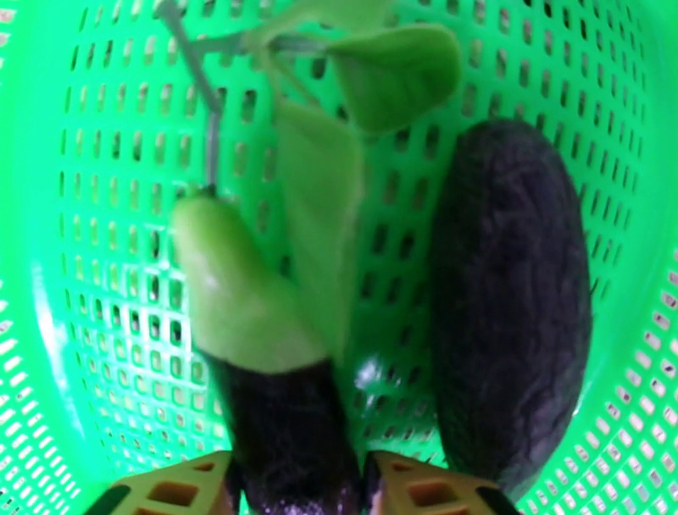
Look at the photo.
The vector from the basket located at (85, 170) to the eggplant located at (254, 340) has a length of 6.6 cm.
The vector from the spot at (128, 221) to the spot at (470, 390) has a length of 9.4 cm.
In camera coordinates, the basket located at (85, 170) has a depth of 8.0 cm.
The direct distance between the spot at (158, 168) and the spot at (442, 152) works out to 6.9 cm.
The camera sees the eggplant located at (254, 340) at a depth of 7.2 cm.
